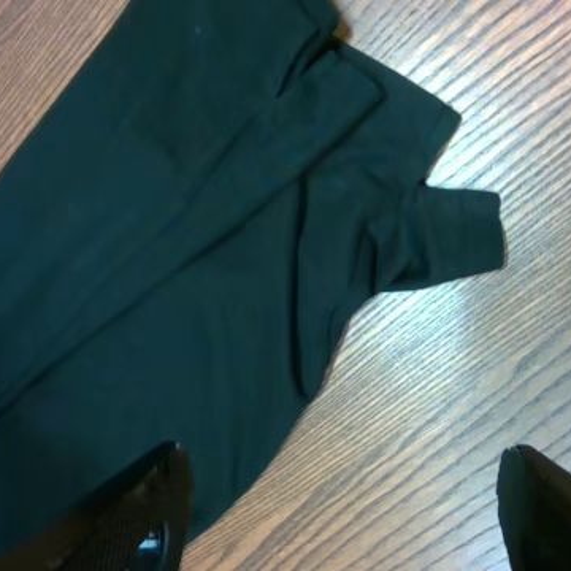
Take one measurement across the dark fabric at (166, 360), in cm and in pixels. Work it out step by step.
Physical size ≈ 27.3 cm
Edge pixels: (0, 175), (262, 468)
Apparent size = √((262 − 0)² + (468 − 175)²) = 393 px
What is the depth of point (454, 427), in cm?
29.3
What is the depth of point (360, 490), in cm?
31.5
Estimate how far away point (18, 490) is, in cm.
39.0
